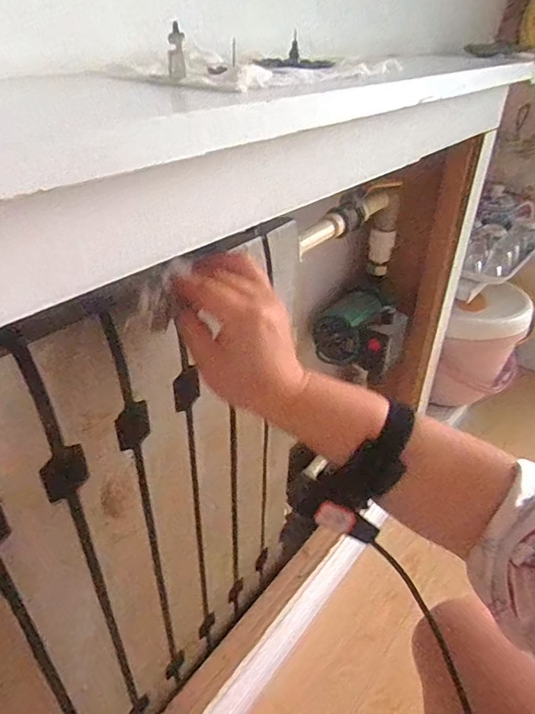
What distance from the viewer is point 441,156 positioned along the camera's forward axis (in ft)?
2.25

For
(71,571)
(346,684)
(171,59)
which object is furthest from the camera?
(346,684)

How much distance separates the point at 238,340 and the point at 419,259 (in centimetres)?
55.2

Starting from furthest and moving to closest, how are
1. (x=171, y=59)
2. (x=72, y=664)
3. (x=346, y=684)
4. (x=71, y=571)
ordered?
1. (x=346, y=684)
2. (x=72, y=664)
3. (x=71, y=571)
4. (x=171, y=59)

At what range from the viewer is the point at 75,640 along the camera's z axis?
0.43 m

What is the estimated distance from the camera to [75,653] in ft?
1.43

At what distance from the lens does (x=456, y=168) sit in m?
0.69

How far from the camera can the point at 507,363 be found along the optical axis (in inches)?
38.96

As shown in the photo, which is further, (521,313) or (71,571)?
(521,313)

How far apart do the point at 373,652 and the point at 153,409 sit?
1.963 feet

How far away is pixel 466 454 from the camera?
360 millimetres

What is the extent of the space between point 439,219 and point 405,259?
0.09m

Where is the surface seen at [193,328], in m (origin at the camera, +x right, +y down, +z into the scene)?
(-0.051, -0.019, 0.340)

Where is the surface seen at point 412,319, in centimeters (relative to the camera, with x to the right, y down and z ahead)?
(24.7, -6.3, 84.7)

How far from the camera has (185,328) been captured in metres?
0.34

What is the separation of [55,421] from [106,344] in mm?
62

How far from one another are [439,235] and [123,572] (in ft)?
2.06

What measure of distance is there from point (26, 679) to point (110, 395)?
0.25 meters

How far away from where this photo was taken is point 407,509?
1.256ft

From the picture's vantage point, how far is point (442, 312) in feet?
2.67

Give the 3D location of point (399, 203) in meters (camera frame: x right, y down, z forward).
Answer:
(0.203, -0.236, 0.768)

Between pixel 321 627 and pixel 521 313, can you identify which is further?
pixel 521 313

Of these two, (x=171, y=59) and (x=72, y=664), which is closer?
(x=171, y=59)
